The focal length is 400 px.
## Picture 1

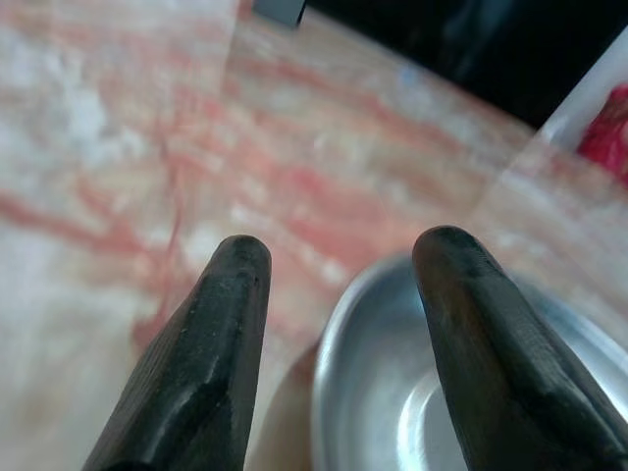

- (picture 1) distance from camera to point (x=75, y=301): 143 mm.
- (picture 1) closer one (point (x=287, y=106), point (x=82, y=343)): Point (x=82, y=343).
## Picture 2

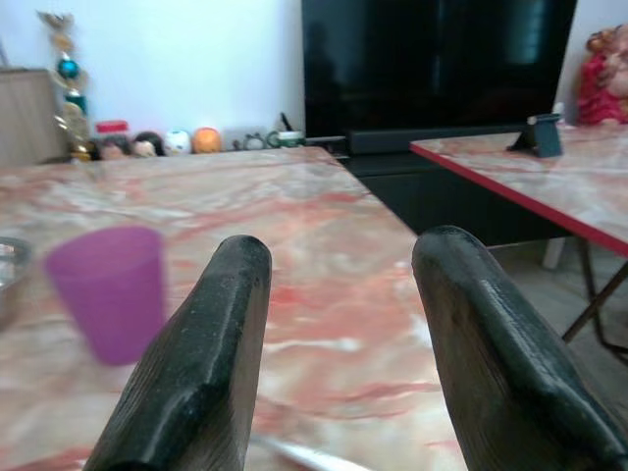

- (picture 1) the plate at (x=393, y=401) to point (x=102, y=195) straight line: 161 mm.
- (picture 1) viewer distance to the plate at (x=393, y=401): 162 mm.
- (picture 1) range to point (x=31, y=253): 150 mm.
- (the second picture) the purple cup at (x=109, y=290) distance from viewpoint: 242 mm.
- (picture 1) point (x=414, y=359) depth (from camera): 182 mm.
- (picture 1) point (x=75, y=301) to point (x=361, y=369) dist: 111 mm.
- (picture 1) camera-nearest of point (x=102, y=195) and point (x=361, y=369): Point (x=361, y=369).
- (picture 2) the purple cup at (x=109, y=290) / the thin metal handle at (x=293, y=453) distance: 145 mm.
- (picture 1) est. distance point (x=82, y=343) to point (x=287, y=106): 268 mm.
